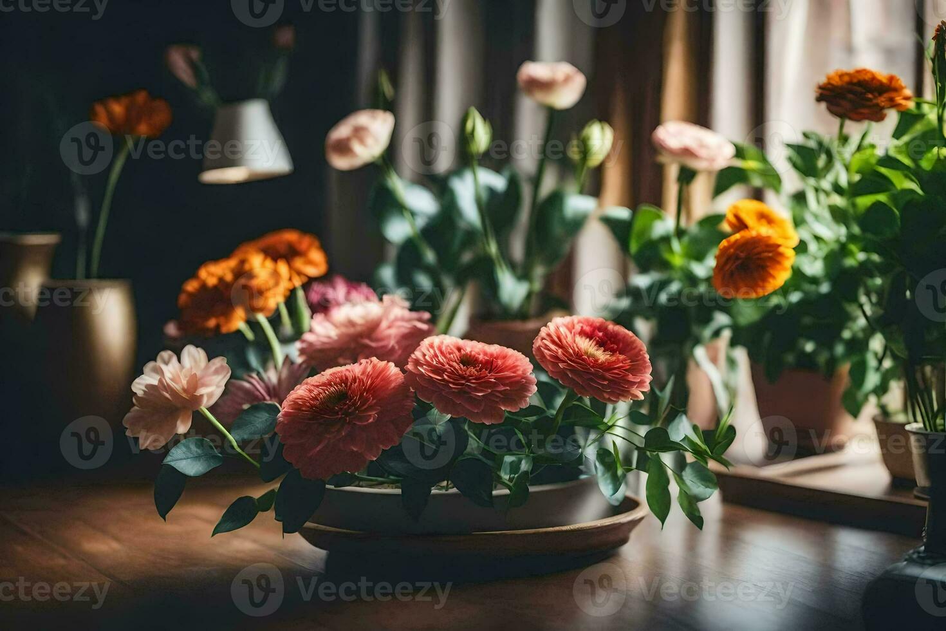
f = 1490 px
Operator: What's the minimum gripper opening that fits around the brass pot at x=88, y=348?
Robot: 97 mm
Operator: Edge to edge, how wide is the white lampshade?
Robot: 100 mm
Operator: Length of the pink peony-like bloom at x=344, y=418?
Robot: 96 mm
